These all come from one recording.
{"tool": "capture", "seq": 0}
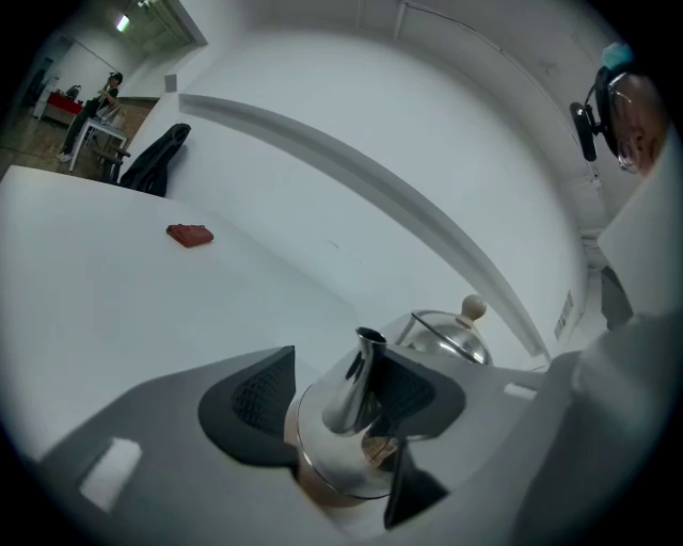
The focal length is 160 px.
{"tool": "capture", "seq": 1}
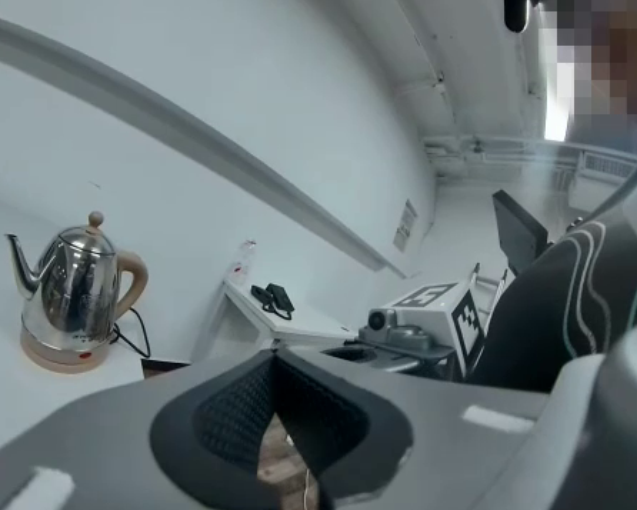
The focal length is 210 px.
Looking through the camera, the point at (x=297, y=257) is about 162.5 cm away.
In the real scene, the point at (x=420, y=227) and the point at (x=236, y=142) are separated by 282.4 cm, point to point.
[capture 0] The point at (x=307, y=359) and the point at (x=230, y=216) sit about 102.7 cm from each other.
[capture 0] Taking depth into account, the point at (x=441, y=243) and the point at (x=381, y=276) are 44.6 cm apart.
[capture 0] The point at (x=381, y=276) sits 94.1 cm from the camera.
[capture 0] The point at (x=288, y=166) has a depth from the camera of 85.2 cm.
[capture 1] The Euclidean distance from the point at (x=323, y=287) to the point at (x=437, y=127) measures 229.5 cm.
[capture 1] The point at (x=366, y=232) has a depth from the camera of 198.4 cm.
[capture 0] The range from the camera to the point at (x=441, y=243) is 91.7 cm.
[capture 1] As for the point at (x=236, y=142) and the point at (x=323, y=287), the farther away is the point at (x=323, y=287).
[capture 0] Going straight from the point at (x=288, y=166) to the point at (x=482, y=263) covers 140.5 cm.
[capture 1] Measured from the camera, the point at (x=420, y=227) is 304.3 cm away.
